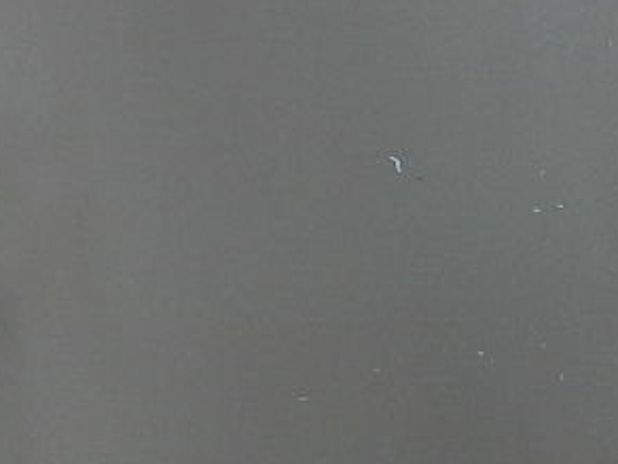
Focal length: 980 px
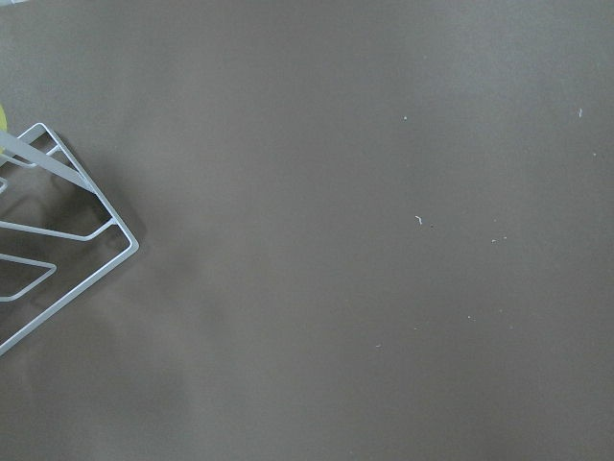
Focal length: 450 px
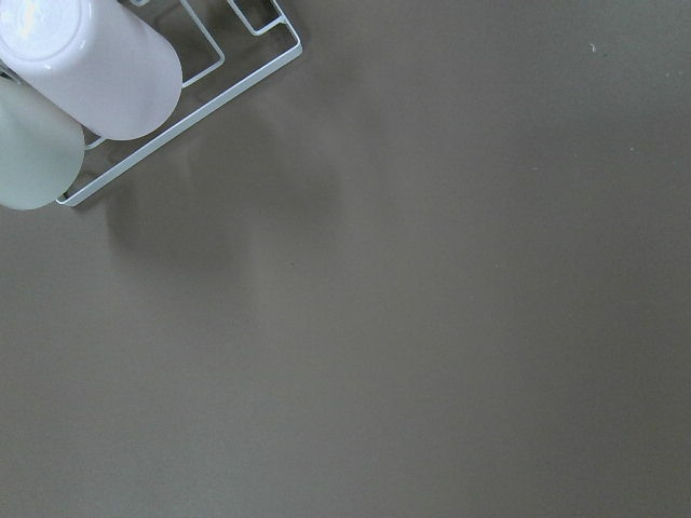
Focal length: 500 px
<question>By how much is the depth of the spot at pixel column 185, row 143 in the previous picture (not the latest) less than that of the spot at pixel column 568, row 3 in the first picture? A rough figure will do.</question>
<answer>7 centimeters</answer>
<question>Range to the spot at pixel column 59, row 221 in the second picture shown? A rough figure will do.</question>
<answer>36 centimeters</answer>
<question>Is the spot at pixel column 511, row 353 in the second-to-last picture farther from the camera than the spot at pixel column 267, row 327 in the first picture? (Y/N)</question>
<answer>N</answer>
